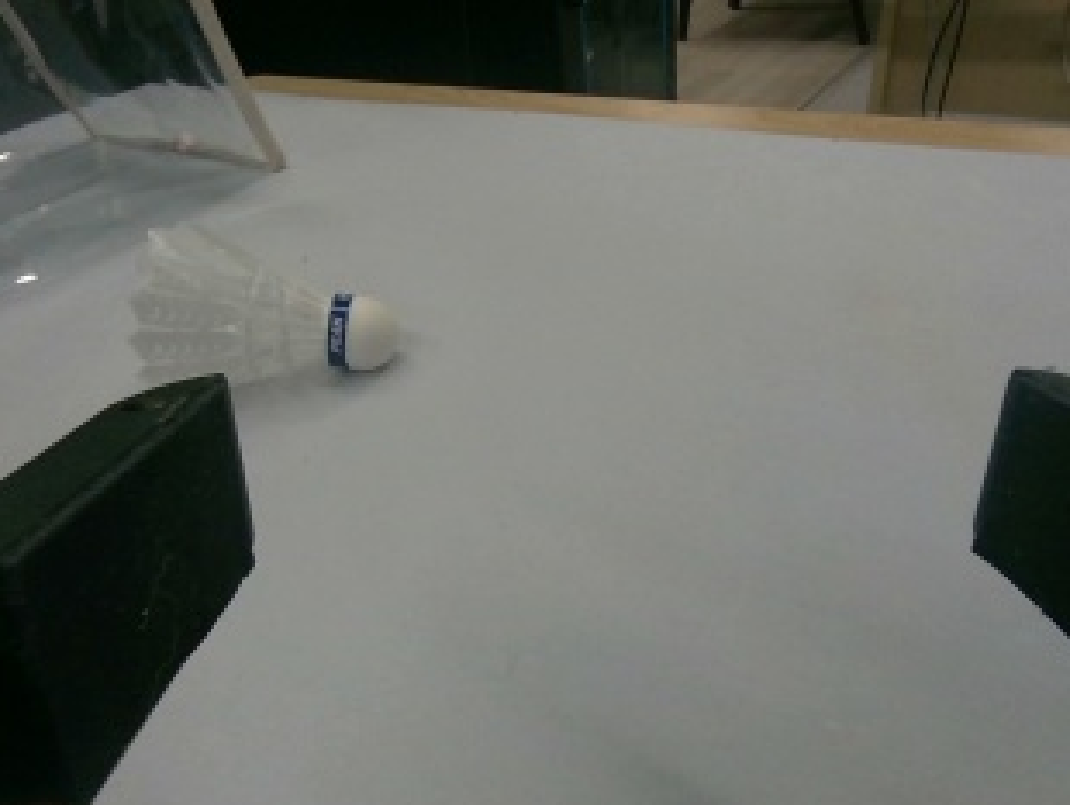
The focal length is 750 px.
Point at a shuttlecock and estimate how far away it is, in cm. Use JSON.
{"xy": [257, 329], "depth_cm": 25.9}
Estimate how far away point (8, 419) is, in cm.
27.1
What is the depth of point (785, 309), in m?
0.266
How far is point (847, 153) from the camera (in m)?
0.368
